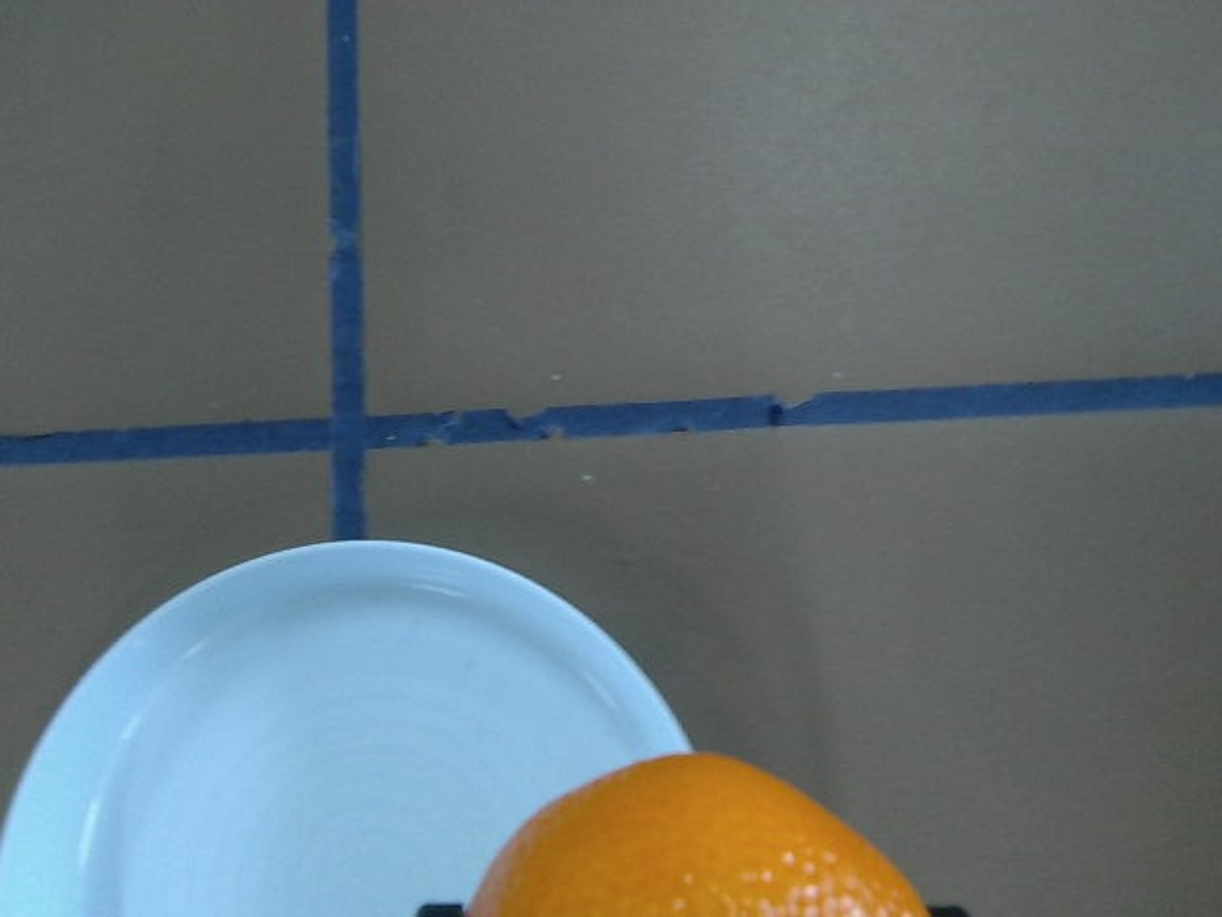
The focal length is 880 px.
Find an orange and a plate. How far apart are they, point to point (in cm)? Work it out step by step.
Orange: pixel (613, 845), depth ≈ 14.6 cm
Plate: pixel (325, 734), depth ≈ 24.6 cm
Offset in the image plane ≈ 8.1 cm
Depth offset = 24.6 − 14.6 = 10.0 cm
Distance = √(offset in the image plane² + depth offset²) = √(8.1² + 10.0²) = 12.9 cm
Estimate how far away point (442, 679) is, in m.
0.25
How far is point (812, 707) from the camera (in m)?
0.25
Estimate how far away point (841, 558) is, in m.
0.26
